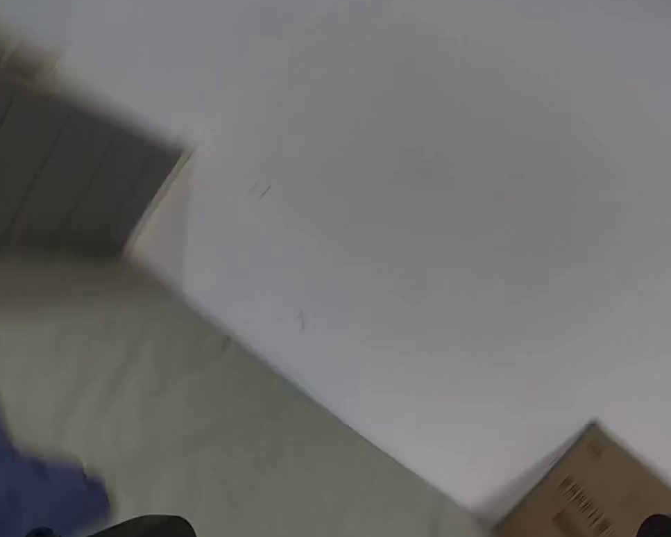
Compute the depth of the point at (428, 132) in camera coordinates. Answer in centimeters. 109.2 cm.
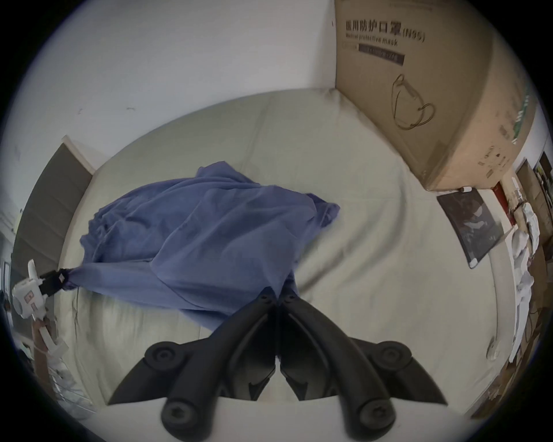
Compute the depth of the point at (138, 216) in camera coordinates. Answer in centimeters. 25.4 cm.
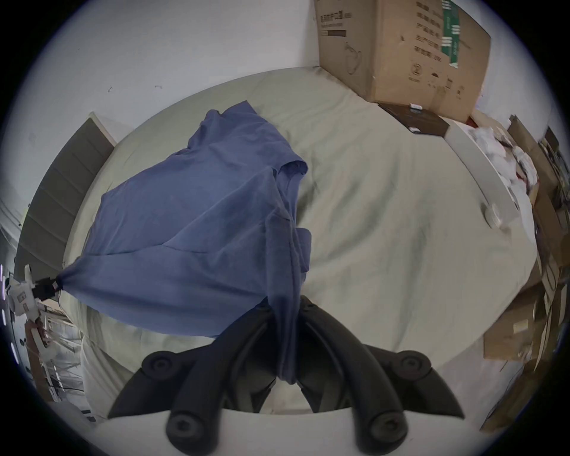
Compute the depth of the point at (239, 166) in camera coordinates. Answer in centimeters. 25.6 cm.
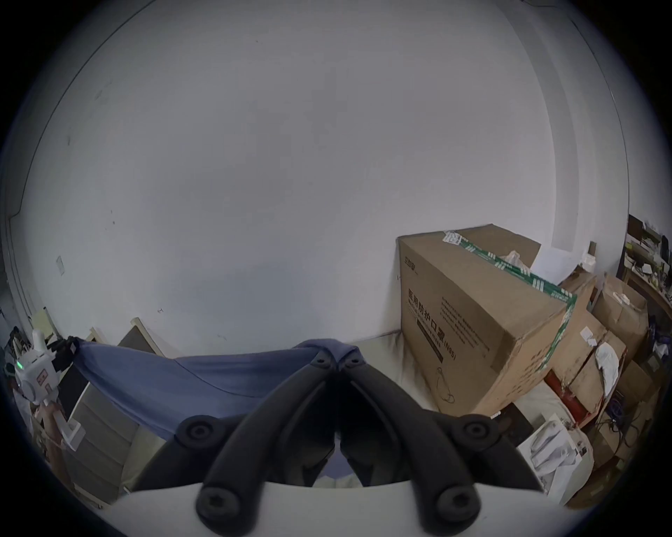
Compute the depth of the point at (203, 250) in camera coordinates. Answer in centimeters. 72.0 cm.
